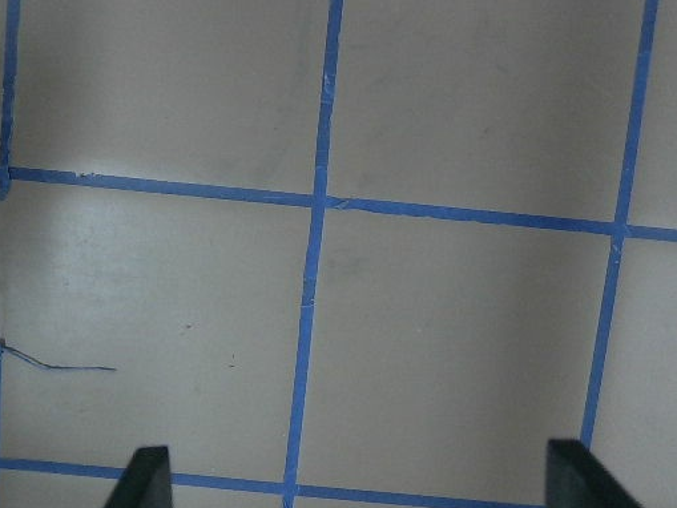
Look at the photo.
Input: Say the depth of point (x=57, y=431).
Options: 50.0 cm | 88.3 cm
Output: 50.0 cm
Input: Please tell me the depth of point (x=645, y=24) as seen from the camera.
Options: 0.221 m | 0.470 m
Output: 0.470 m
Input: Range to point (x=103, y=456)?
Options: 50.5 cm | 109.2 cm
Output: 50.5 cm
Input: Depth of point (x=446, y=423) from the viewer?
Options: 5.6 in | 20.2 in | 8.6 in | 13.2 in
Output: 20.2 in
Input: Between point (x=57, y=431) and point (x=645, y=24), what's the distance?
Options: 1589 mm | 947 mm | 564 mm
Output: 564 mm
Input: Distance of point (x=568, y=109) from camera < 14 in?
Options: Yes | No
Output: No
